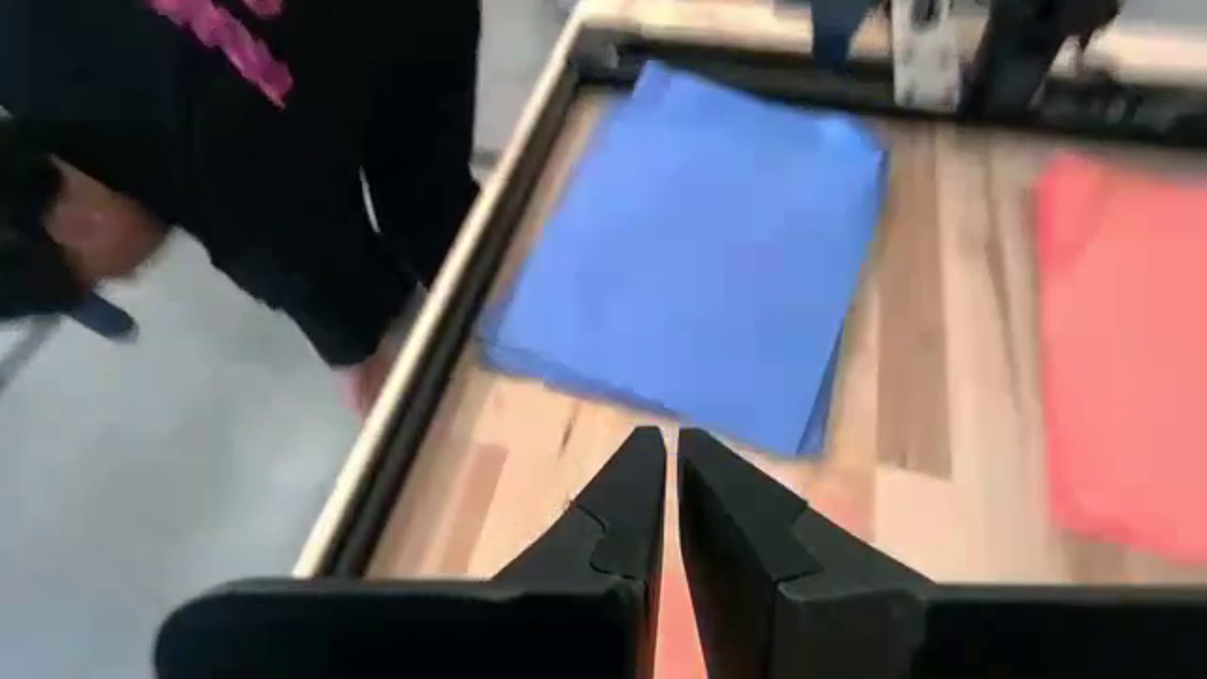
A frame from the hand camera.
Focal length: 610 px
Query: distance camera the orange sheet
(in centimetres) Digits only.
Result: 46.1
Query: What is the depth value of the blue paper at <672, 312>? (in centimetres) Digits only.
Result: 43.5
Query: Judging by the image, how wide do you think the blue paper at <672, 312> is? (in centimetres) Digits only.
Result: 23.4
